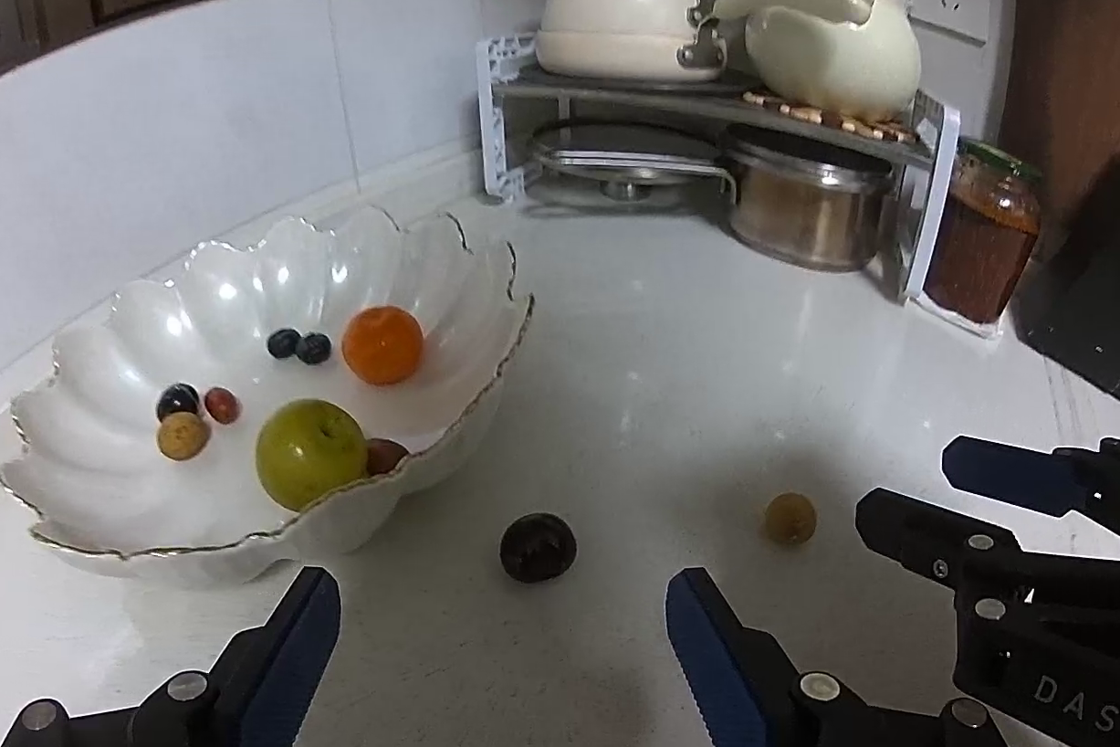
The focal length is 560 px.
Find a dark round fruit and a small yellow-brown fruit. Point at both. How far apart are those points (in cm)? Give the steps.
Dark round fruit: at (539, 549), depth ≈ 20.6 cm
Small yellow-brown fruit: at (788, 520), depth ≈ 21.1 cm
Difference in the image plane ≈ 10.5 cm
Depth difference = 21.1 - 20.6 = 0.5 cm
Straight-line distance = √(difference in the image plane² + depth difference²) = √(10.5² + 0.5²) = 10.5 cm
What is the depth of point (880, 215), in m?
0.379
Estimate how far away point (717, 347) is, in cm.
32.9
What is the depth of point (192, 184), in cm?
33.9
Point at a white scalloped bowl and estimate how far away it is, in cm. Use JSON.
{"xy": [160, 301], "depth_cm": 31.8}
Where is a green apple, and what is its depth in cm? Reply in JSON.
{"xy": [311, 452], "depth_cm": 21.4}
